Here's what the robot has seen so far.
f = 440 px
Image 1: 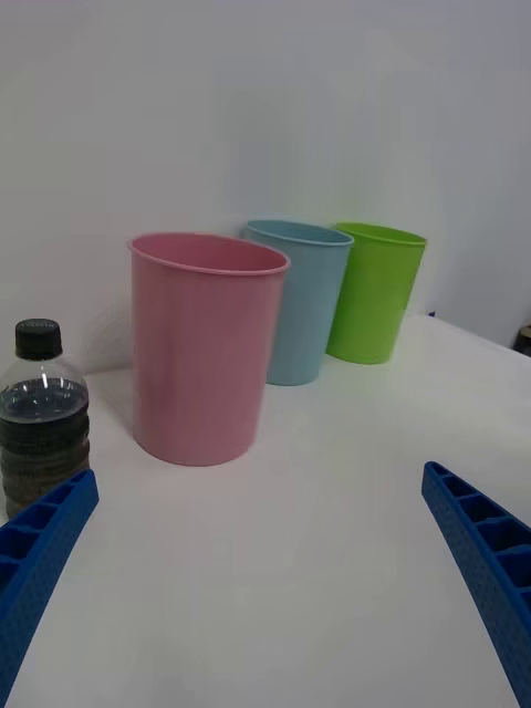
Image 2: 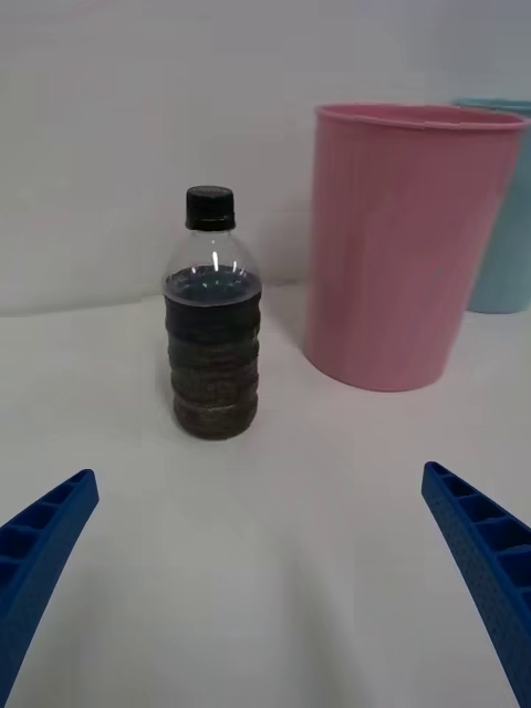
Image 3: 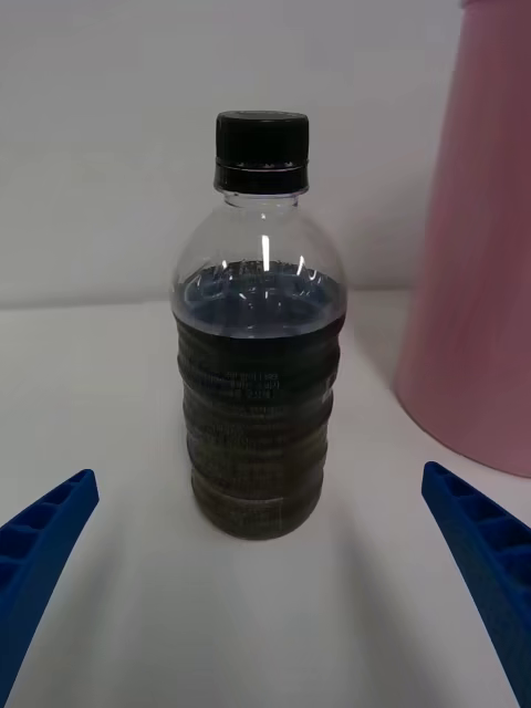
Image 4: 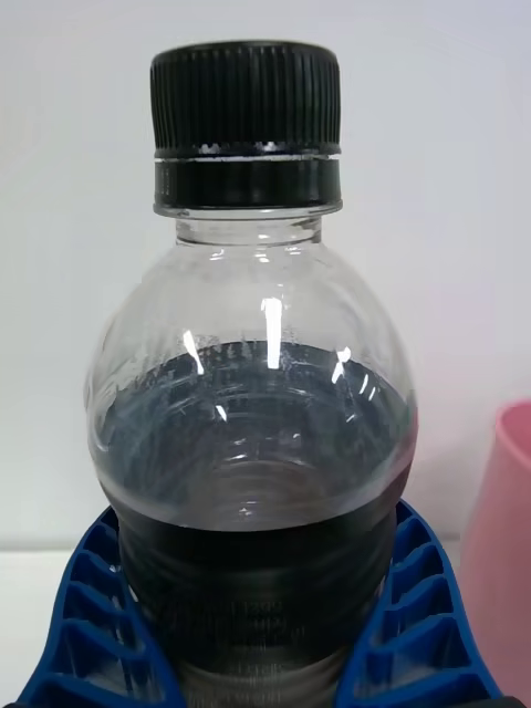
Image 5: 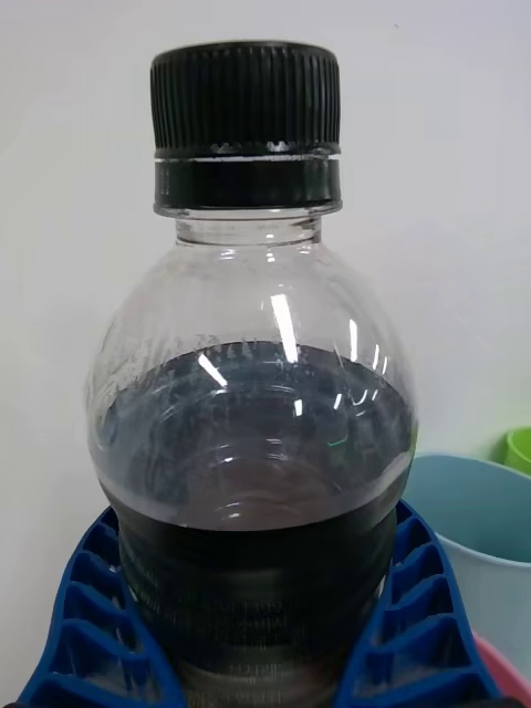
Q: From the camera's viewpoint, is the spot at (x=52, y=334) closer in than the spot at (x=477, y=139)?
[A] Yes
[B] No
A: [A] Yes
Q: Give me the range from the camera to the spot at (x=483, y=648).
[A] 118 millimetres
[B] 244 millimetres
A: [B] 244 millimetres
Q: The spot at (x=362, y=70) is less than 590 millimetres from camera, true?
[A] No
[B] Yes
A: [B] Yes
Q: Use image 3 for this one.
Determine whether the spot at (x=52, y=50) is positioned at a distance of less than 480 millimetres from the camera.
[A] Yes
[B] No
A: [A] Yes
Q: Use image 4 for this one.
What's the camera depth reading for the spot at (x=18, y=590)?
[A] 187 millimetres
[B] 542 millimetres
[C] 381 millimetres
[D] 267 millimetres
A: [C] 381 millimetres
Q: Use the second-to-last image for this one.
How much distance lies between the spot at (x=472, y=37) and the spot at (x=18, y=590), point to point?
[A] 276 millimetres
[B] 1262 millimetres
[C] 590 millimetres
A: [C] 590 millimetres
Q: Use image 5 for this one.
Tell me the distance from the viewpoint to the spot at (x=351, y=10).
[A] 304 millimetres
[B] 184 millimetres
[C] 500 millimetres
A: [A] 304 millimetres
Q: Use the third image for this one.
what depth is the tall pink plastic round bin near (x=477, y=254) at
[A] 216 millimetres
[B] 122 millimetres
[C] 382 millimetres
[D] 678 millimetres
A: [A] 216 millimetres
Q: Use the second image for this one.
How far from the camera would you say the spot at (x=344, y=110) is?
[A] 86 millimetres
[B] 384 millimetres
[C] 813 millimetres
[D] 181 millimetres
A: [B] 384 millimetres
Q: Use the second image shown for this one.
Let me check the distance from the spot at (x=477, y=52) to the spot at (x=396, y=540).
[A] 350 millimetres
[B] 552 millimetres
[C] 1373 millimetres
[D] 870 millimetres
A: [B] 552 millimetres
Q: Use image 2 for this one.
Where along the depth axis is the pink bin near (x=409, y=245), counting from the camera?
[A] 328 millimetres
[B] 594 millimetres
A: [A] 328 millimetres
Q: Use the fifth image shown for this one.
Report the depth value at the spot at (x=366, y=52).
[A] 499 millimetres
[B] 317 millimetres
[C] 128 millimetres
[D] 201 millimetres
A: [B] 317 millimetres
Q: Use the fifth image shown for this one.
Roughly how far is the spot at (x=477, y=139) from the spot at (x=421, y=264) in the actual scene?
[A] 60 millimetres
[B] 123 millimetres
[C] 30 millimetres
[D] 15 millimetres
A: [B] 123 millimetres
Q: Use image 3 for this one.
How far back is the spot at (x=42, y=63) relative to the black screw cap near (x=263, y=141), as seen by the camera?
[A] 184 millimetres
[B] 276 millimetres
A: [A] 184 millimetres
